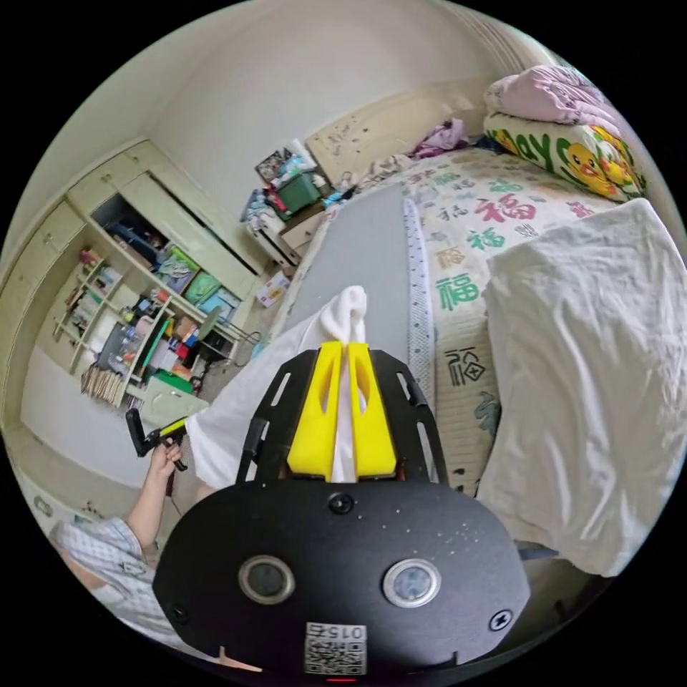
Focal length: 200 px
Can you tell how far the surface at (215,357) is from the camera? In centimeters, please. Approximately 224.5 cm
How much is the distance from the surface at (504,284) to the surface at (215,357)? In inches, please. Approximately 108.8 in
